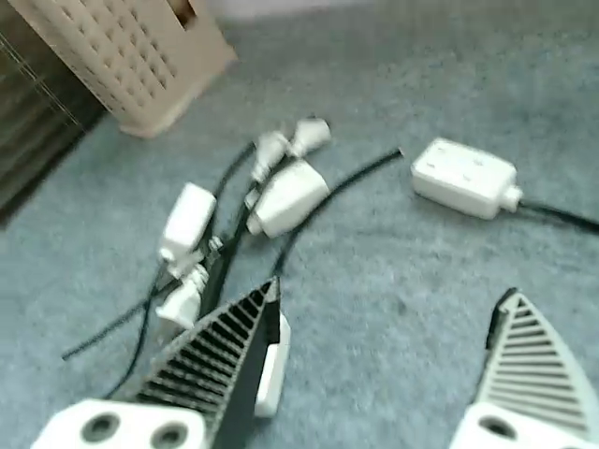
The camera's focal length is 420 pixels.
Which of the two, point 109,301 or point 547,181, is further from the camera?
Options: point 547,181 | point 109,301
point 109,301
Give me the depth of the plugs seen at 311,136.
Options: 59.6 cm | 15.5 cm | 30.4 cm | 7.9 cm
30.4 cm
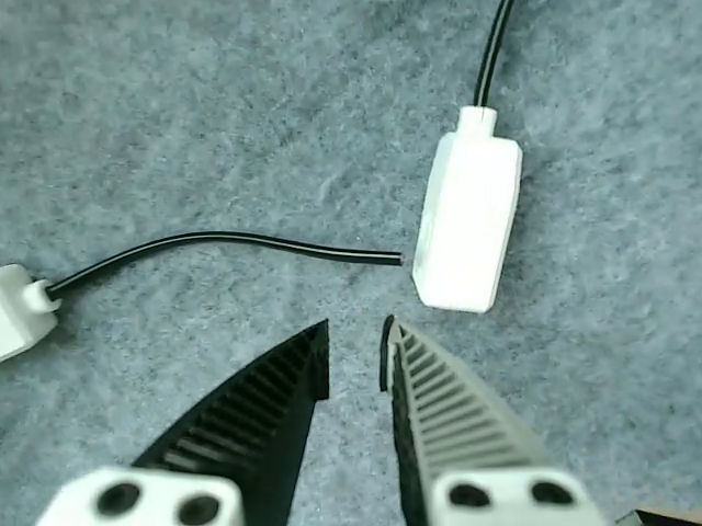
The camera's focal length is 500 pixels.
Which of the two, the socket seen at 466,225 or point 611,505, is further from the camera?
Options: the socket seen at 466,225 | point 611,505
point 611,505
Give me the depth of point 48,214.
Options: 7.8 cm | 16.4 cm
16.4 cm
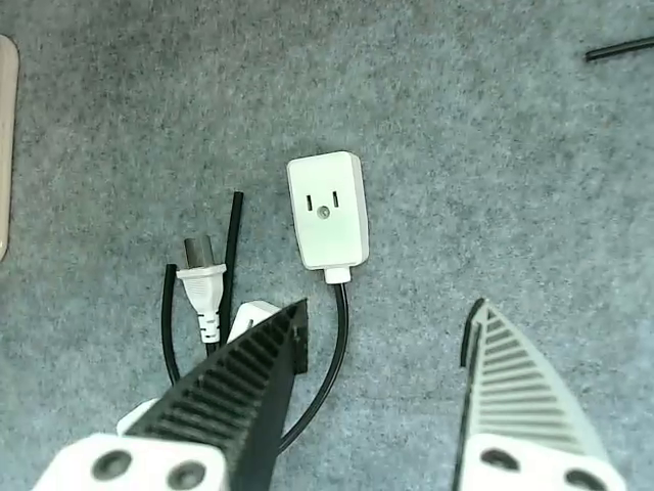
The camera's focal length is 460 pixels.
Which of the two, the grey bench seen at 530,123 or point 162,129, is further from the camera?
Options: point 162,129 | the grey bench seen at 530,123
point 162,129
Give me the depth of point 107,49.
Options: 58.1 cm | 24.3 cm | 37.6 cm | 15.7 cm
24.3 cm
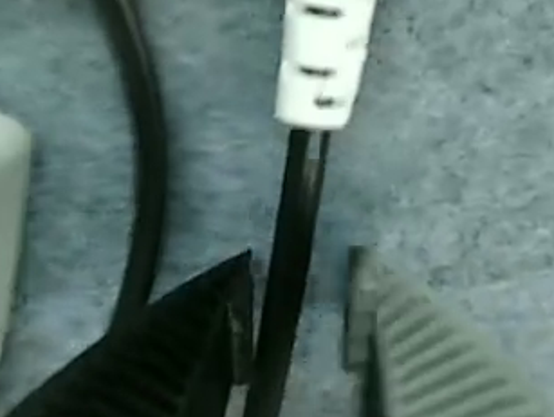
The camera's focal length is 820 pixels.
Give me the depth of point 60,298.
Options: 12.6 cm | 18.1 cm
12.6 cm
